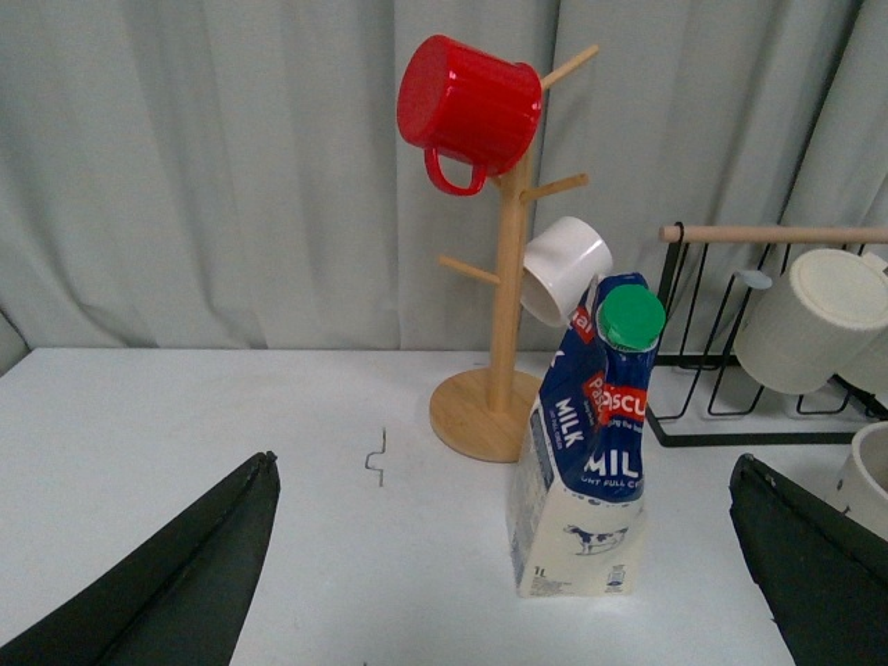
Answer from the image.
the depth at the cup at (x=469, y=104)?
The cup at (x=469, y=104) appears at a camera distance of 31.7 cm.
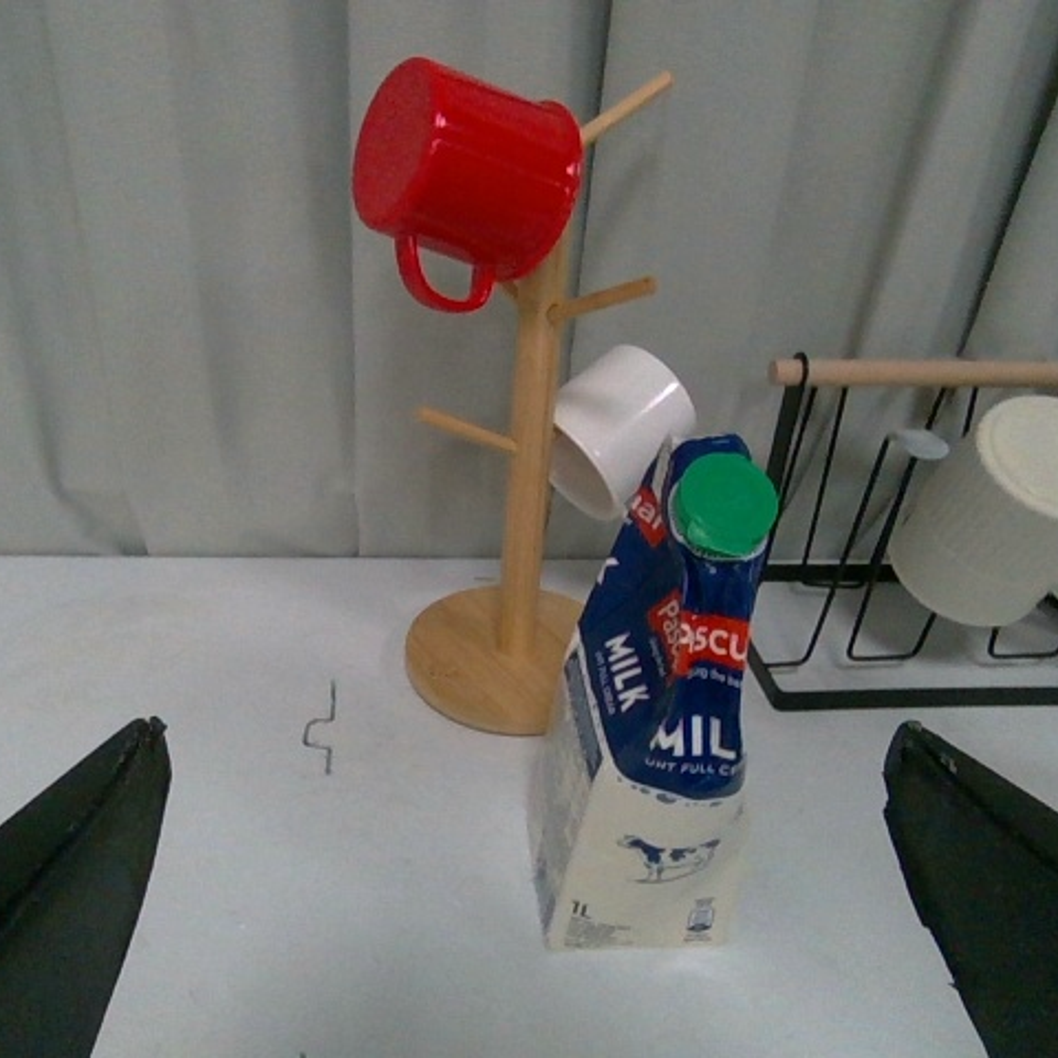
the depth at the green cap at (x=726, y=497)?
The green cap at (x=726, y=497) appears at a camera distance of 26.0 cm.
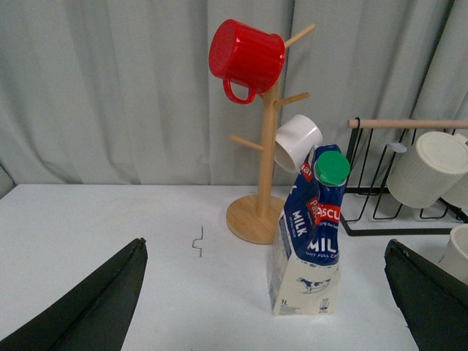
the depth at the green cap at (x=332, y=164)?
The green cap at (x=332, y=164) appears at a camera distance of 25.8 cm.
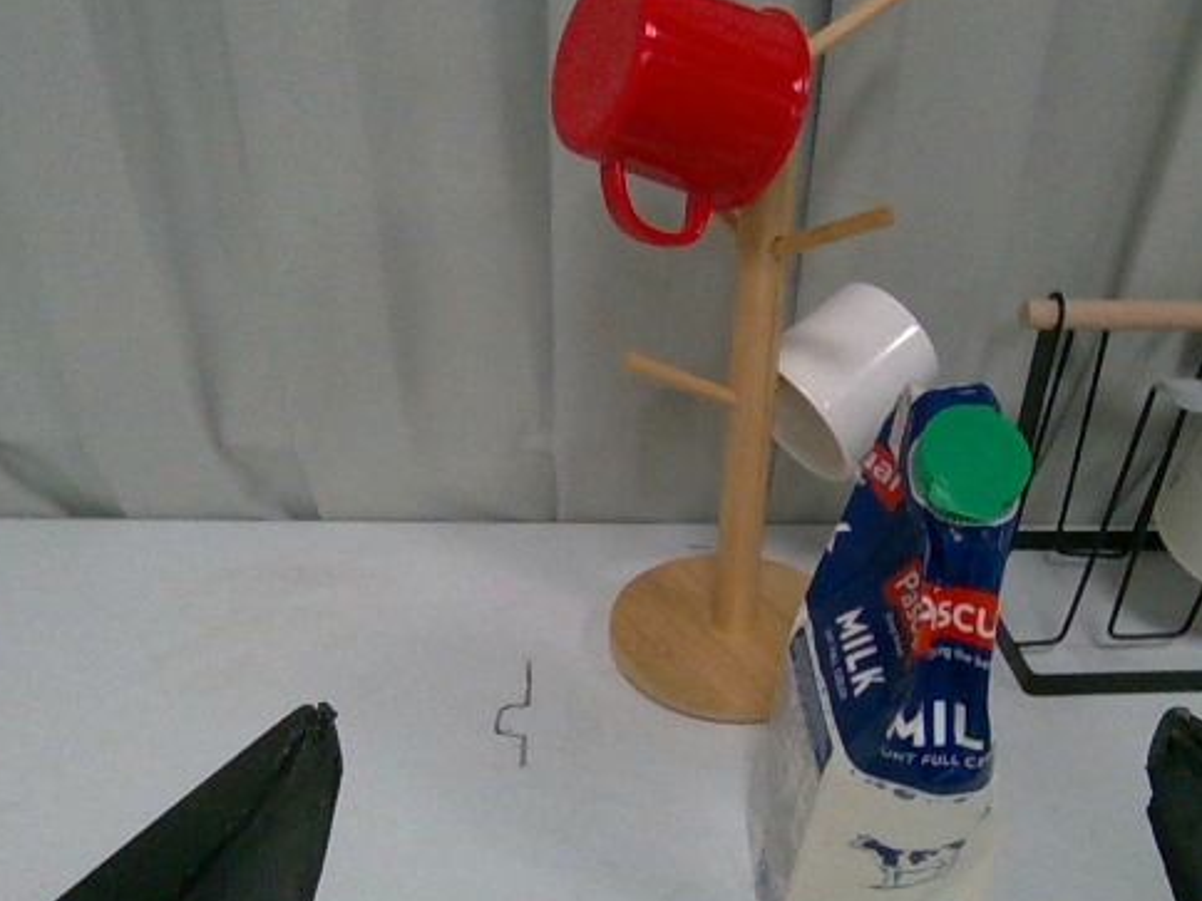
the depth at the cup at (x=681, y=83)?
The cup at (x=681, y=83) appears at a camera distance of 31.7 cm.
